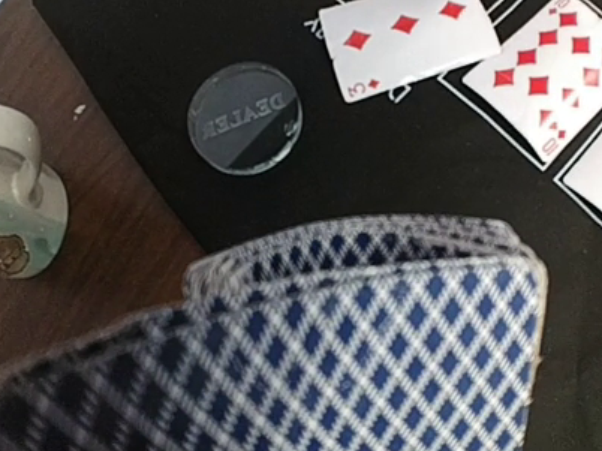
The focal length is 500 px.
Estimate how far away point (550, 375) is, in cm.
20.4
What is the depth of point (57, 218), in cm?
25.5
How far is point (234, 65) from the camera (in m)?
0.257
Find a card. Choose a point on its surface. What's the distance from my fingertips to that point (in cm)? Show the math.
Where the fingertips would meet: at (371, 448), depth ≈ 9.3 cm
Card: at (390, 41), depth ≈ 25.8 cm
Ahead = object depth − fingertip depth = 25.8 − 9.3 = 16.5 cm
Right of the fingertips ≈ 1.1 cm
Down from the fingertips ≈ -13.2 cm
Straight-line distance = √(ahead² + right² + down²) = √(16.5² + 1.1² + (-13.2)²) = 21.2 cm
